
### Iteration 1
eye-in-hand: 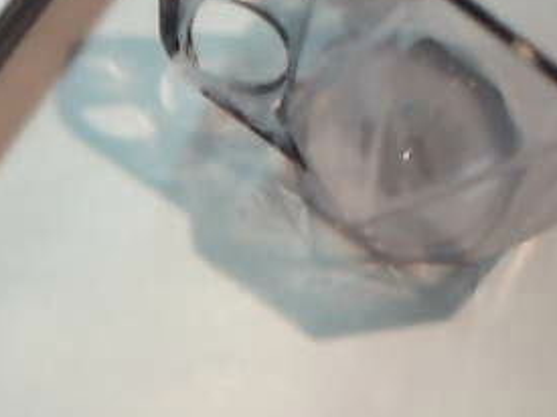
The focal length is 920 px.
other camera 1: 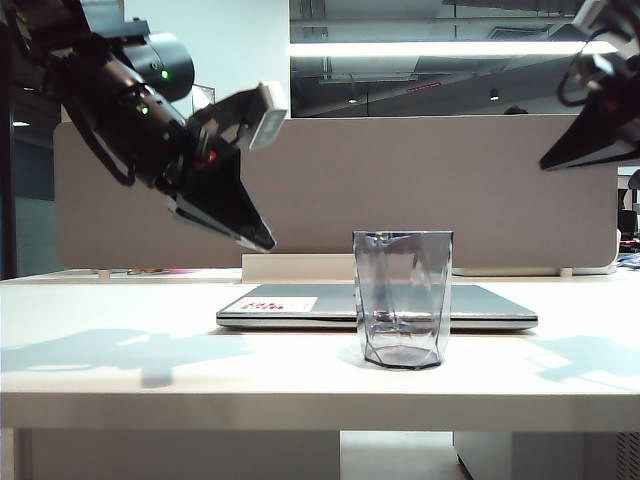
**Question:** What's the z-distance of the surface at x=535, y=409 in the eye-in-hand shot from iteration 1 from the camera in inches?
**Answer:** Approximately 8.3 inches


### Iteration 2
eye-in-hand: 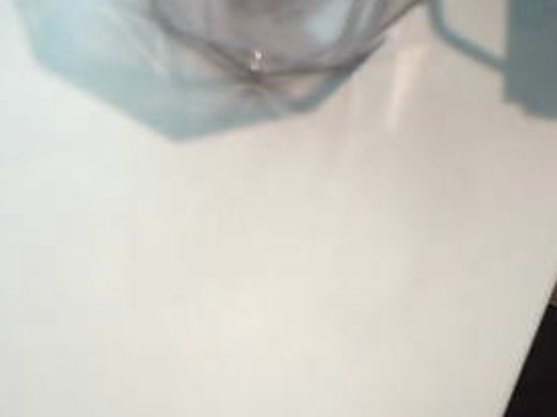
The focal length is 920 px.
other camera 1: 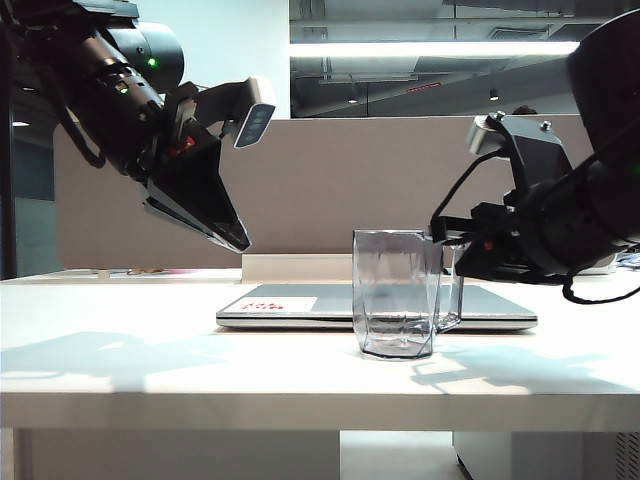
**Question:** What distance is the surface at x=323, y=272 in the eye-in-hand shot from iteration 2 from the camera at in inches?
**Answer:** Approximately 8.3 inches

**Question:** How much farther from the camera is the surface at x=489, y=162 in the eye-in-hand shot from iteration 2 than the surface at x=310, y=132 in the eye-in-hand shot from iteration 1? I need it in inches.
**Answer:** 1.4 inches

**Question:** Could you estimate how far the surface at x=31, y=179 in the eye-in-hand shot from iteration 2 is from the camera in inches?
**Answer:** Approximately 7.9 inches

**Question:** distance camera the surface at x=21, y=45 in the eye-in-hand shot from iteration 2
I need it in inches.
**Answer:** Approximately 8.1 inches

